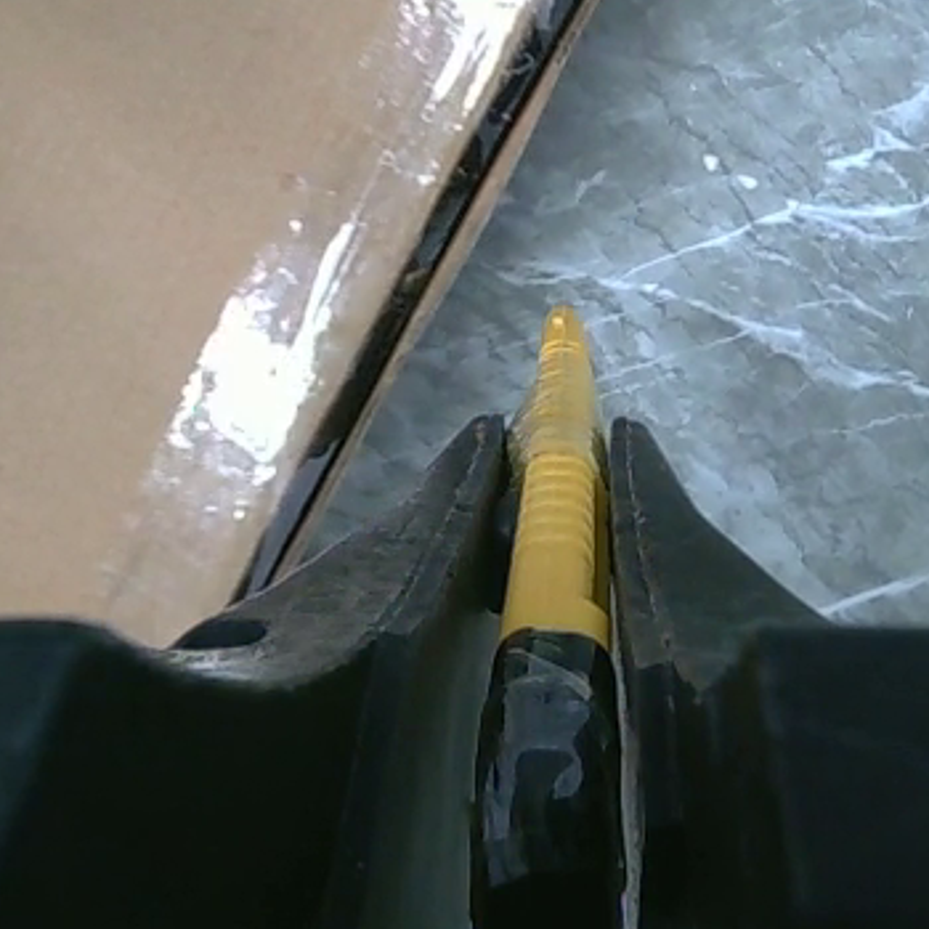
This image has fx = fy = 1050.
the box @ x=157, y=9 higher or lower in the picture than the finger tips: higher
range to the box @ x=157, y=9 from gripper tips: 11.4 cm
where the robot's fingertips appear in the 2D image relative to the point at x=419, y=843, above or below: above
